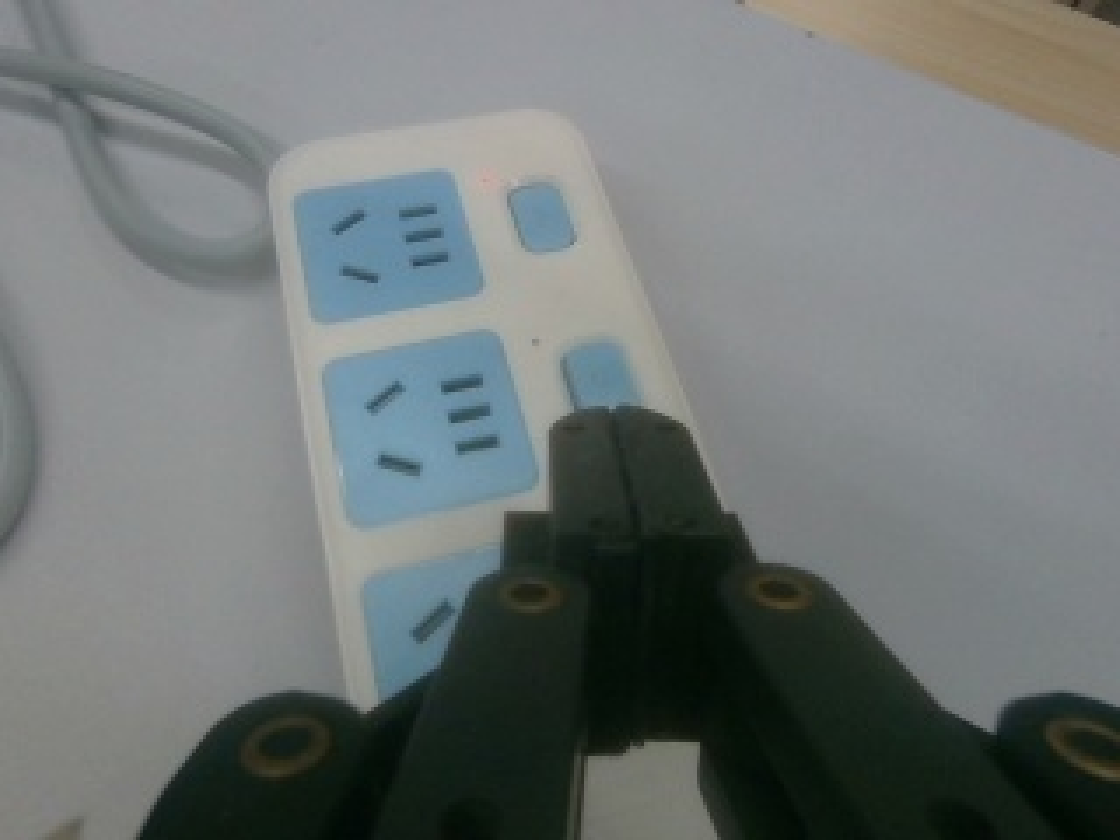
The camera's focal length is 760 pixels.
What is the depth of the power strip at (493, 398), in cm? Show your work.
Physical size ≈ 7.0 cm
Endpoints: (305, 430), (671, 369)
Apparent size = √((671 − 305)² + (430 − 369)²) = 371 px
Distance from the camera = focal length × physical size ÷ apparent size = 760 × 7.0 ÷ 371 = 14.3 cm
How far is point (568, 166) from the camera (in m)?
0.168
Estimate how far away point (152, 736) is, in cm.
14.1
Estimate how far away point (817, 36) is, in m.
0.235
